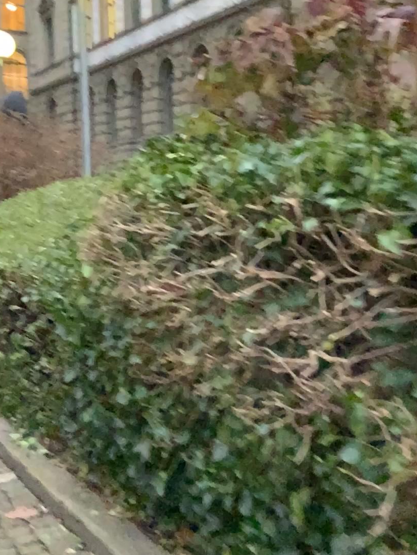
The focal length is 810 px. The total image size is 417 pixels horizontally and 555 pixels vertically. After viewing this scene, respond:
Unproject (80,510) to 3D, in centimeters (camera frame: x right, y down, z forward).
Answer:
(-55, 101, 365)

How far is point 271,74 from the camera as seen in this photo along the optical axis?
3.38m

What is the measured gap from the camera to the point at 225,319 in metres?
2.75

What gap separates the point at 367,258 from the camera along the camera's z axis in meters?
2.31

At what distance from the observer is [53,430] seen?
4412 millimetres

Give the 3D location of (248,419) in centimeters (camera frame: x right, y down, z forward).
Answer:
(12, 43, 252)

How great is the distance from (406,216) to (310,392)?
51cm

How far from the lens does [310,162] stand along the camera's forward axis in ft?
8.12

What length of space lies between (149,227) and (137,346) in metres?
0.48

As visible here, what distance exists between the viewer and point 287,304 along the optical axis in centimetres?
253

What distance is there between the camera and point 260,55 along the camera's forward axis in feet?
10.3

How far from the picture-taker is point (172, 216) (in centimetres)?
315

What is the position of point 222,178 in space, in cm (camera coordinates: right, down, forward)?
(5, -34, 279)

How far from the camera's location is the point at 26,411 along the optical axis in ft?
15.3
